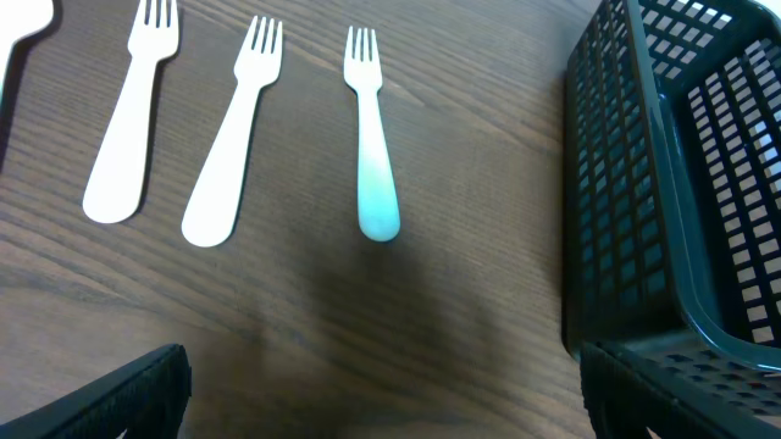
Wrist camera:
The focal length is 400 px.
gap fingertips the fork at (212, 206): 14.0 centimeters.
the black basket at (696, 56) sideways distance from gripper: Right: 24.2 centimeters.
gripper advance to level with the black basket: 26.8 centimeters.
the black basket offset above or below gripper aim (wrist camera): Up: 5.2 centimeters.
